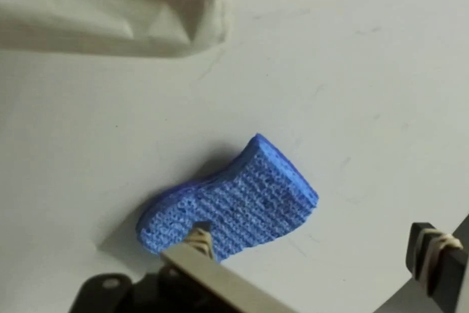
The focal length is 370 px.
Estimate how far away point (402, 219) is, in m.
0.287
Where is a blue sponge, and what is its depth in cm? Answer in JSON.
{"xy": [256, 199], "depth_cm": 23.5}
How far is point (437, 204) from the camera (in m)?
0.282
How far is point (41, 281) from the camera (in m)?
0.280
